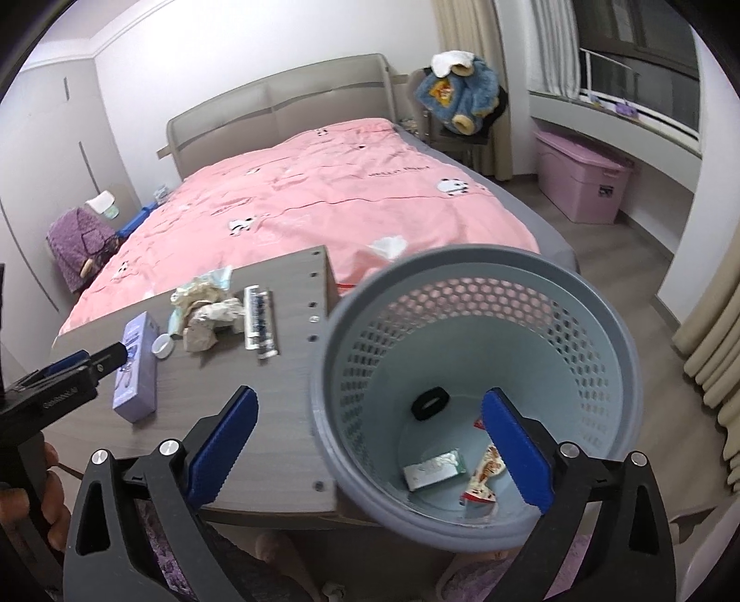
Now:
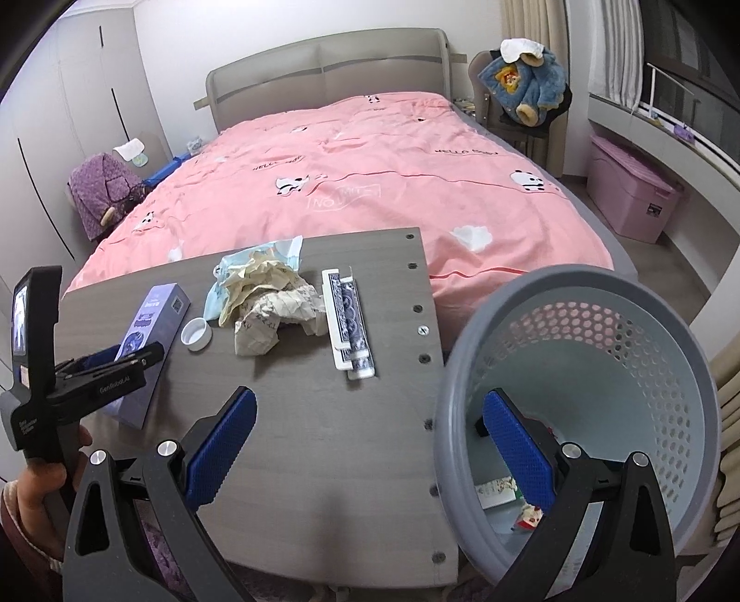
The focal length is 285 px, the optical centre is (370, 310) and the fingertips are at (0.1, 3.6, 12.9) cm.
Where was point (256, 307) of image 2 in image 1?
[196, 315]
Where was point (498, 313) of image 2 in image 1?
[364, 294]
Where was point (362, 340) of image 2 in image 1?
[270, 332]
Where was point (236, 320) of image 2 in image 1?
[185, 327]
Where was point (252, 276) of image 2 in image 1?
[194, 295]
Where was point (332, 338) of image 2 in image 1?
[246, 330]
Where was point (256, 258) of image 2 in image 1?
[196, 282]
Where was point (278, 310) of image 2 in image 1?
[210, 315]
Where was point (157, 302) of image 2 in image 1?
[137, 328]
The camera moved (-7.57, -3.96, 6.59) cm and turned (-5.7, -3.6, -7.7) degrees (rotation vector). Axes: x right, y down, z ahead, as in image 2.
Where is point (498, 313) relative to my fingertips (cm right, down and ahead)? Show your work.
Same point in image 1: (364, 294)
Lens distortion: too large to triangulate
Depth by eye: about 18.2 cm
Right of the camera: about 8.8 cm
Down from the camera: about 0.2 cm
Offset = (right, down, depth) - fingertips = (8.8, 0.2, 18.2) - (0.1, 3.6, 12.9) = (8.7, -3.4, 5.3) cm
If I closed now, would that point be between the fingertips? no
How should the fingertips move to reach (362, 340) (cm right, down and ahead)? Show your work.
Same point in image 1: (270, 332)
Lens distortion: too large to triangulate
Depth by eye: about 19.7 cm
Right of the camera = (x - centre x) * depth / focal length = (362 - 370) * 19.7 / 285 = -0.6 cm
Down from the camera = (y - centre y) * depth / focal length = (340 - 310) * 19.7 / 285 = 2.1 cm
Offset = (right, down, depth) - fingertips = (-0.6, 2.1, 19.7) - (0.1, 3.6, 12.9) = (-0.7, -1.5, 6.8) cm
If I closed now, would that point be between the fingertips? no
